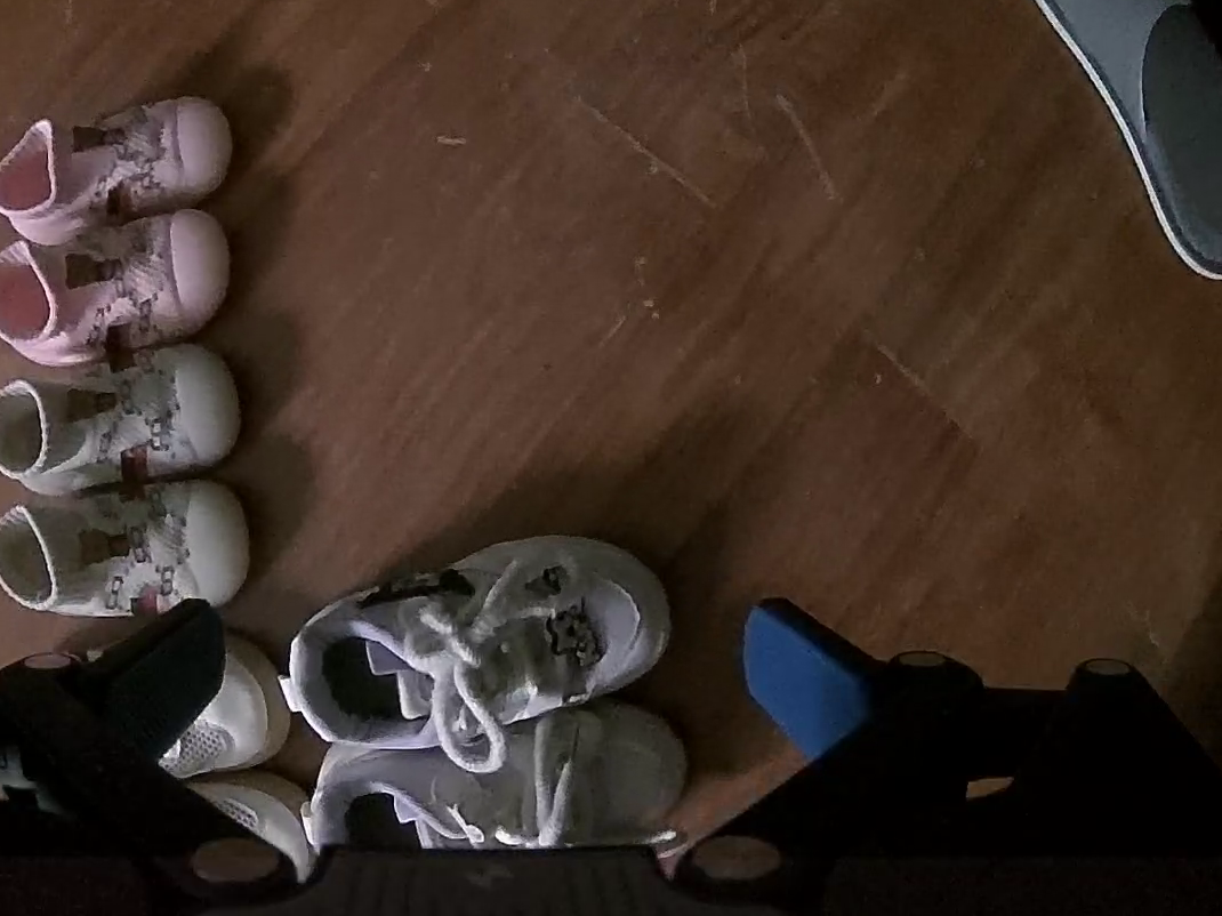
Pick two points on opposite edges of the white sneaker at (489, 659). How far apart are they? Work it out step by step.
True span ≈ 16.5 cm
Edge pixels: (310, 721), (665, 599)
Span in pixels = √((665 - 310)² + (721 - 599)²) = 375 px
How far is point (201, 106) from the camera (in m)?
0.427
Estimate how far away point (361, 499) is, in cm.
42.6
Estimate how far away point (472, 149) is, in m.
0.437
